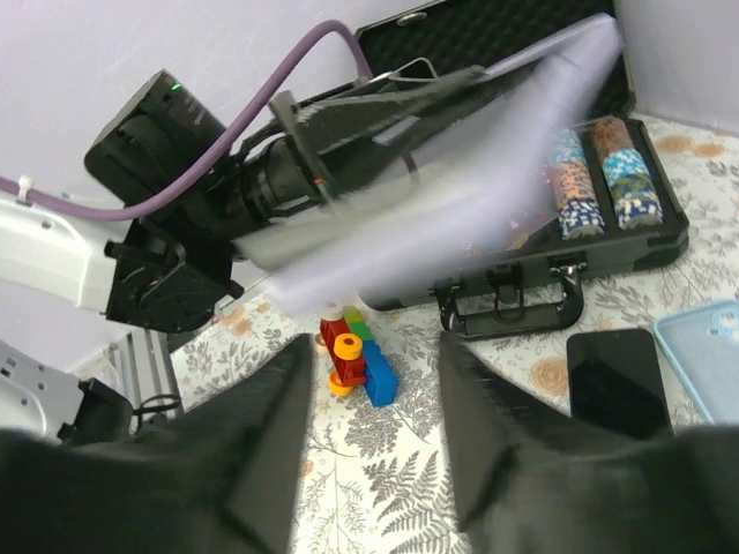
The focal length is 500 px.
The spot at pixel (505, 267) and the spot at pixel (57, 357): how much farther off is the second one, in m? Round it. 0.25 metres
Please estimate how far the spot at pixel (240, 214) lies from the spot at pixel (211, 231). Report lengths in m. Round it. 0.03 metres
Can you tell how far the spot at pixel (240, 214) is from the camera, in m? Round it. 0.29 metres
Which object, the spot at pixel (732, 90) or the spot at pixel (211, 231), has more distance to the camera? the spot at pixel (732, 90)
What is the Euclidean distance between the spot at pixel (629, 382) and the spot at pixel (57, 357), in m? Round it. 0.75 metres
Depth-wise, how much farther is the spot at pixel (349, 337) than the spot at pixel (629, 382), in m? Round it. 0.10 metres
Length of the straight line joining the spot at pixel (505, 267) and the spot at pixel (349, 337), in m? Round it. 0.17 metres
